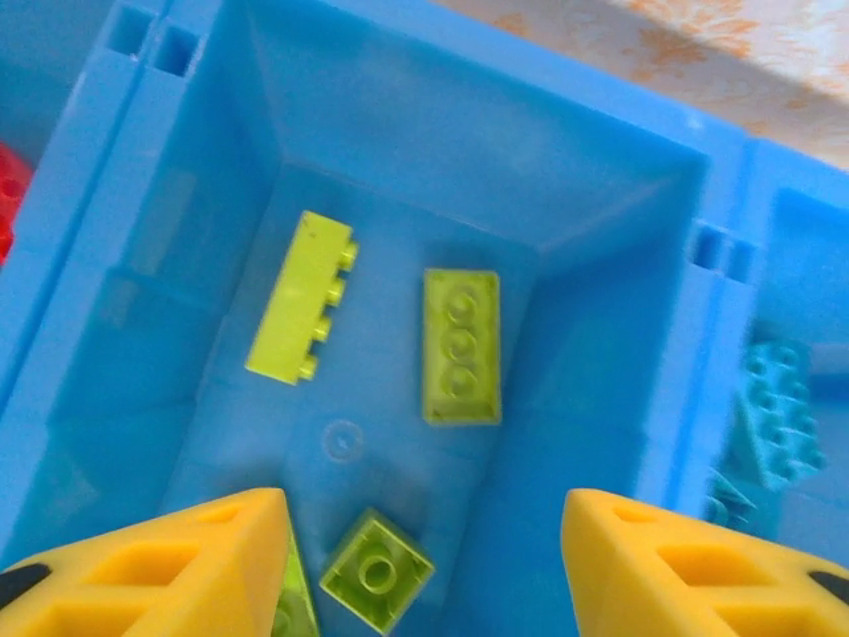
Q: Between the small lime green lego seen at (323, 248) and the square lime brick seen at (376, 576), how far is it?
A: 5.0 in
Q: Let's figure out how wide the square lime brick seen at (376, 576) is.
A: 1.4 in
